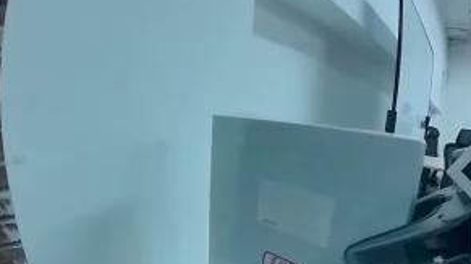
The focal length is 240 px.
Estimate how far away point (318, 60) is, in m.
0.954
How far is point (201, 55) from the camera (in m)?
0.391
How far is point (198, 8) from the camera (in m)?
0.364
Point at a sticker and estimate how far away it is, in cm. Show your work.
Pixel: (293, 211)
Edge pixels: (260, 200), (331, 224)
Apparent span = √((331 - 260)² + (224 - 200)²) = 75 px
Physical span ≈ 7.7 cm
Depth = focal length · physical span / apparent span = 240 · 7.7 / 75 = 24.6 cm
